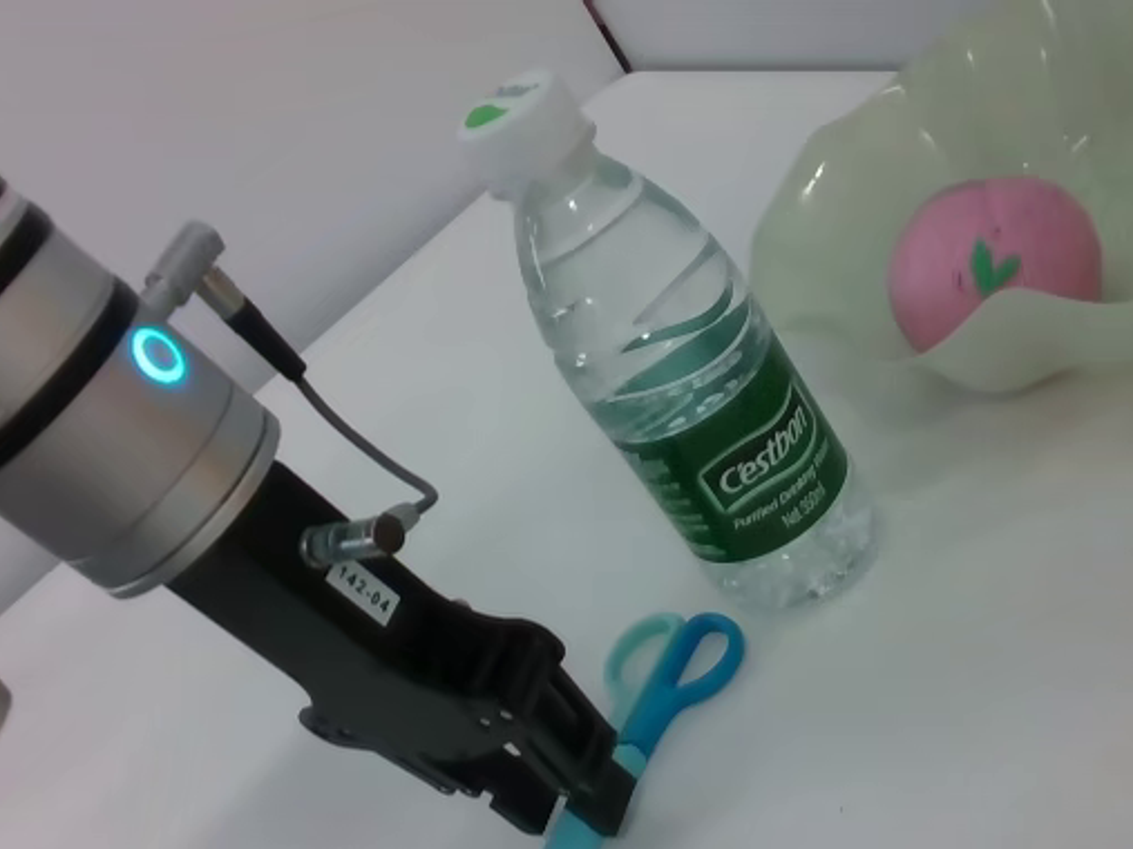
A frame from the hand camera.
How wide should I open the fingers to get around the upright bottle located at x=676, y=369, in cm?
5.4 centimeters
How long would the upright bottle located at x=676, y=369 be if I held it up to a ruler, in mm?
177 millimeters
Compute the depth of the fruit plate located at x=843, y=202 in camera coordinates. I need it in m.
0.533 meters
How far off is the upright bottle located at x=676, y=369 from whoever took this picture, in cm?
36.1 centimeters
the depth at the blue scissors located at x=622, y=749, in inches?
16.2 inches
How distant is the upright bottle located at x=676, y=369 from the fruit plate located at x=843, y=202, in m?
0.204 meters
